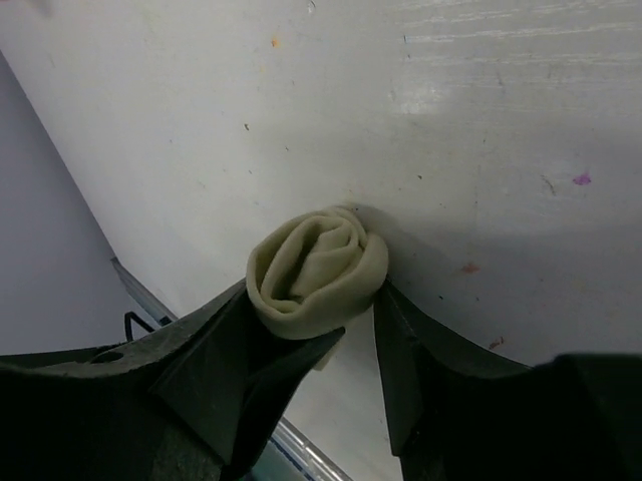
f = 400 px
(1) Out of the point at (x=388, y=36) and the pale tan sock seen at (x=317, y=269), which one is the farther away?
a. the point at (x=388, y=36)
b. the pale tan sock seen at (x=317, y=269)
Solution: b. the pale tan sock seen at (x=317, y=269)
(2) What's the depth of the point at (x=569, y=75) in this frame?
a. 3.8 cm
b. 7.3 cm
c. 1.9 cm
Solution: b. 7.3 cm
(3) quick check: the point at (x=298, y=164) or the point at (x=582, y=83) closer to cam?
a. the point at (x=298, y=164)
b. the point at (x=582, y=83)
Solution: b. the point at (x=582, y=83)
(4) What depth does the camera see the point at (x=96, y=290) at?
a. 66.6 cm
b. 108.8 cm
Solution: a. 66.6 cm
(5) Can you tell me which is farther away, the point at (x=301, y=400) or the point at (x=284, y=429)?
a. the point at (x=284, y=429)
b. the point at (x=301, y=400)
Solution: a. the point at (x=284, y=429)
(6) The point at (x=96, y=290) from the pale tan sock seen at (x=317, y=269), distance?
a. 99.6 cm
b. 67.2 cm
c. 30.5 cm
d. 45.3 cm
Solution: b. 67.2 cm
